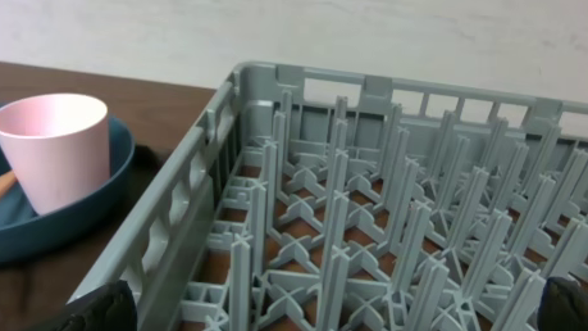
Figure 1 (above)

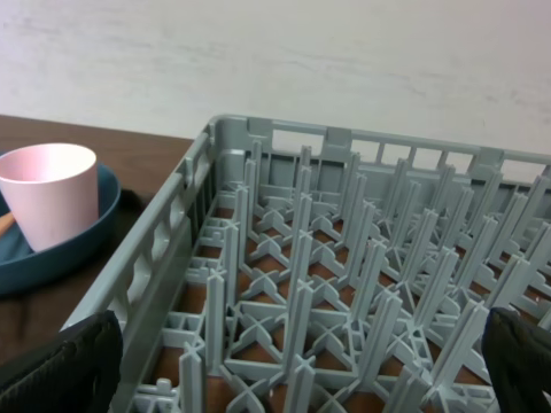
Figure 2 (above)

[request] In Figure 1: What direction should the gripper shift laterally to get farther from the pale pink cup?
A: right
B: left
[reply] A
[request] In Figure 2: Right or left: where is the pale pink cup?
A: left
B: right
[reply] A
